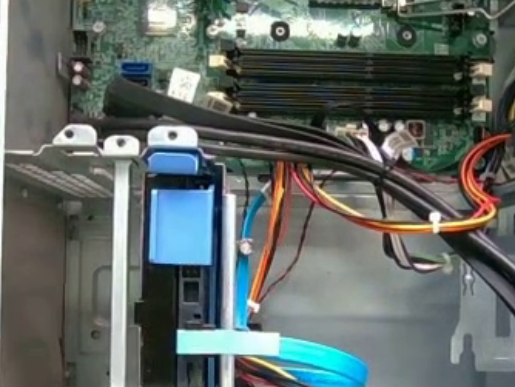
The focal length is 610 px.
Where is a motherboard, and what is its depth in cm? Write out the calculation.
Pixel: (269, 3)
Edges: (75, 24), (491, 31)
Apparent size = sqrt((491 - 75)^2 + (31 - 24)^2) = 416 px
Actual size ≈ 24.4 cm
Depth = focal length * actual size / apparent size = 610 * 24.4 / 416 = 35.8 cm
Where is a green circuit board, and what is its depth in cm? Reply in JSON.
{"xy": [134, 11], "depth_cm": 35.3}
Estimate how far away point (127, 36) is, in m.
0.35
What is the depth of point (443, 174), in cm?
35.6
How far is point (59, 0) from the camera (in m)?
0.33
